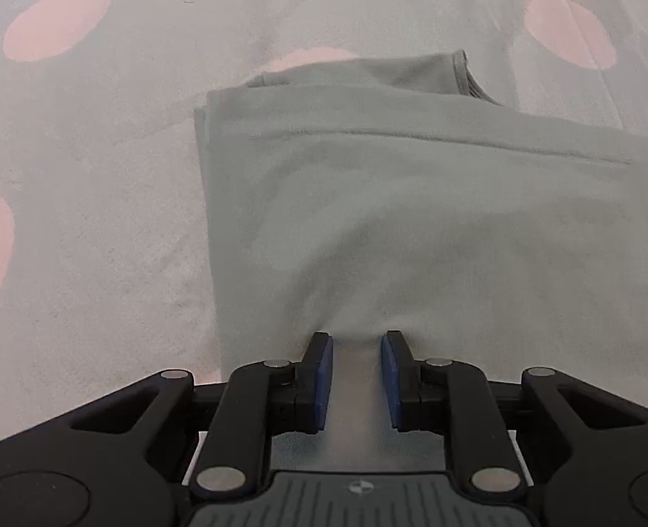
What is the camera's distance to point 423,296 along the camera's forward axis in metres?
0.166

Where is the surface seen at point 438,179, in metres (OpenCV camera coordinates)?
(0.044, -0.032, 0.174)

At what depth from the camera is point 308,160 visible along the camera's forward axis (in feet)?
0.569

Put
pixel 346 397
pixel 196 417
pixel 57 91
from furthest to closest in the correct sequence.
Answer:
pixel 57 91 → pixel 346 397 → pixel 196 417

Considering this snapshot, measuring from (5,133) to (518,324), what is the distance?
10.46 inches

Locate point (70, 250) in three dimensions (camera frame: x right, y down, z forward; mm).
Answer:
(-113, -4, 186)

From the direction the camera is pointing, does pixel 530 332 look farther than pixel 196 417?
Yes

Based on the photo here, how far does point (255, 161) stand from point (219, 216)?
25mm

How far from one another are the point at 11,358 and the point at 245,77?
0.570 ft

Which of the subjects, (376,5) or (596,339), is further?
(376,5)

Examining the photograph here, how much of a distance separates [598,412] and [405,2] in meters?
0.248

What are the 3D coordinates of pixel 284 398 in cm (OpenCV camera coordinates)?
(-0.9, 2.9, 9.8)

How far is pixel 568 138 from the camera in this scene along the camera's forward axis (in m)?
0.193

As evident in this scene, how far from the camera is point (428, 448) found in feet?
0.516

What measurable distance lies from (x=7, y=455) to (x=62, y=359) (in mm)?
128

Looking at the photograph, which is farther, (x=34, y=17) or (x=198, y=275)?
(x=34, y=17)

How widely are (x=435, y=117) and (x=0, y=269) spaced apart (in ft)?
0.686

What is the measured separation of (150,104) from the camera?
0.690ft

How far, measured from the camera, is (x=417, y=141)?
17.9cm

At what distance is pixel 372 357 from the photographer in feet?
0.529

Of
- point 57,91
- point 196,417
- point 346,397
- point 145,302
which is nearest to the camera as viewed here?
point 196,417

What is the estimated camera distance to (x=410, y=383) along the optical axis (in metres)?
0.104

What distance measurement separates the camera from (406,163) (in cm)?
17.5
